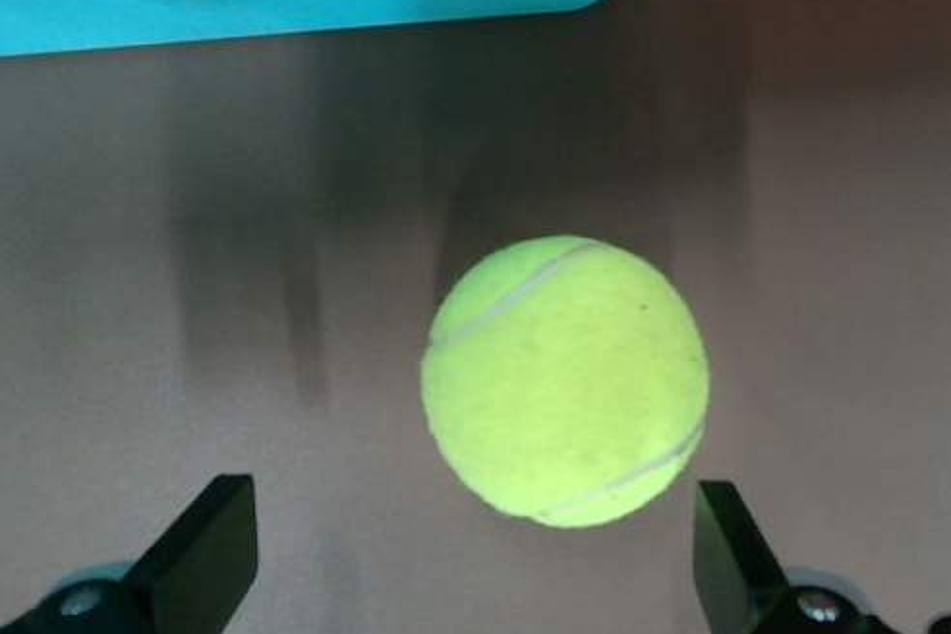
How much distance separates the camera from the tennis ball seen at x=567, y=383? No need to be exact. 6 inches
